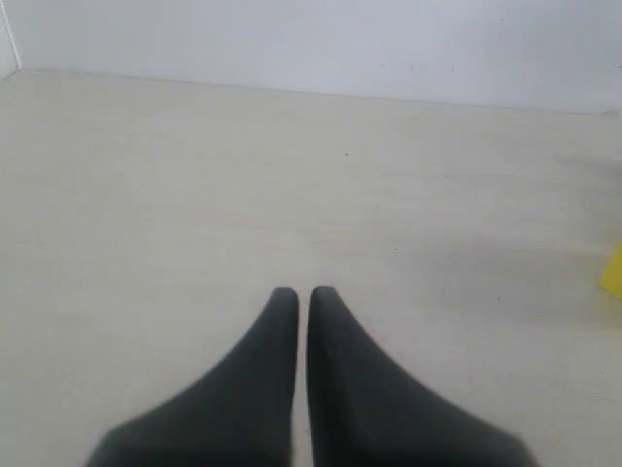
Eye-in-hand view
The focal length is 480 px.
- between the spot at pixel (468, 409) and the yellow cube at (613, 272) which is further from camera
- the yellow cube at (613, 272)
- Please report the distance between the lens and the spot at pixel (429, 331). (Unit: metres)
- 0.338m
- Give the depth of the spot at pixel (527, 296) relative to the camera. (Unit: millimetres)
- 371mm
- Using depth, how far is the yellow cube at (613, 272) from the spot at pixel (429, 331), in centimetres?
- 15.9cm
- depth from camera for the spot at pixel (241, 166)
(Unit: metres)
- 0.515m
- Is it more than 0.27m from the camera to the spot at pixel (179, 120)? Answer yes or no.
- yes
